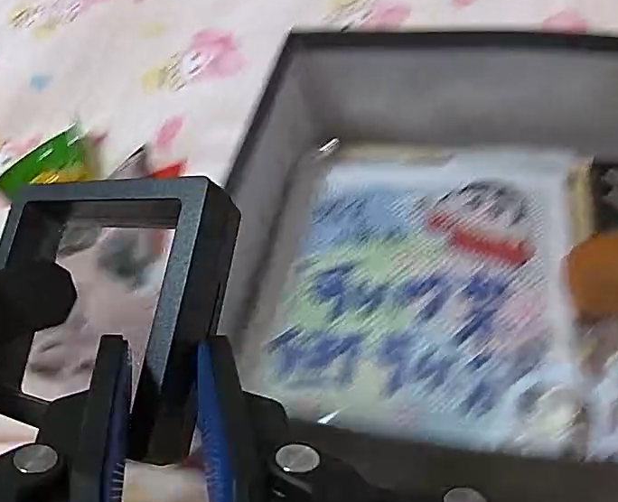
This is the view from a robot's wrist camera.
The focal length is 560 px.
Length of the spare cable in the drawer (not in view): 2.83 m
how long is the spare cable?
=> 2.83 m
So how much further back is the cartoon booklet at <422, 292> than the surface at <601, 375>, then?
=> 5.1cm
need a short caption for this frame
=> Gripper beside an open box on patterned cloth
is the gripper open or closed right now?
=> It's partly open, with a gap between the two fingers.
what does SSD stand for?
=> Solid-state drive
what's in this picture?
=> A black gripper with blue-lined fingers is at a dark rectangular frame, next to an open box holding a blurry, colorful printed item, all on a pale cloth with a pink cartoon pattern.
